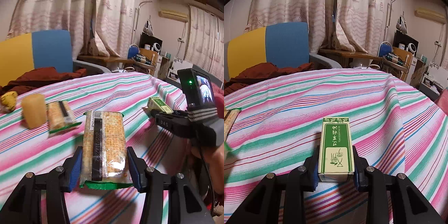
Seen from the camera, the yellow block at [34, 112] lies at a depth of 0.156 metres.
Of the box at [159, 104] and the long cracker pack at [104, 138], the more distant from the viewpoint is the box.
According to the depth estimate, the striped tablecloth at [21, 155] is 0.111 metres from the camera.
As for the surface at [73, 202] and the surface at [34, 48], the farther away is the surface at [34, 48].
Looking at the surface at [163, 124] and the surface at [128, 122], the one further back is the surface at [128, 122].
